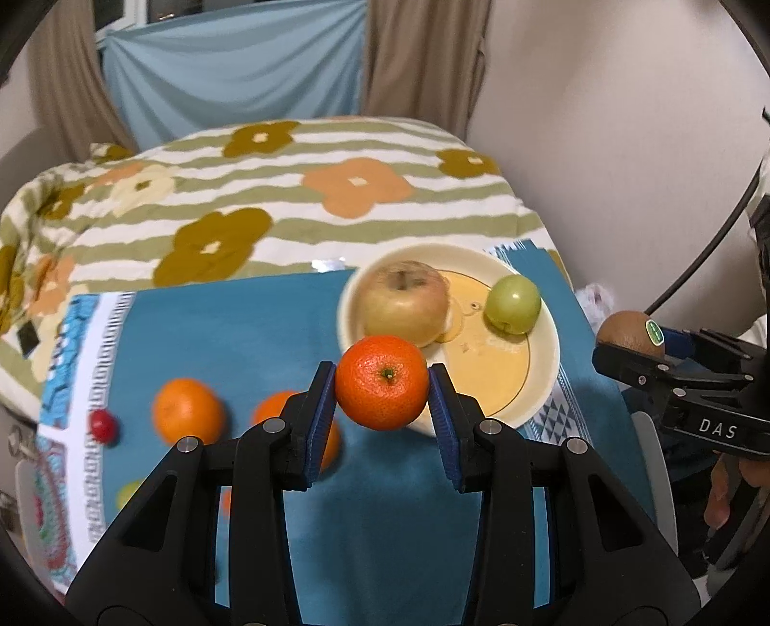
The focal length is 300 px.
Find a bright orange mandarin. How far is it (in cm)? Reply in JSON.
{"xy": [381, 382], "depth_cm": 10.4}
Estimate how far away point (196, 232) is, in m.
0.592
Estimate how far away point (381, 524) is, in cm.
16.5
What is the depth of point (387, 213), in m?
0.694
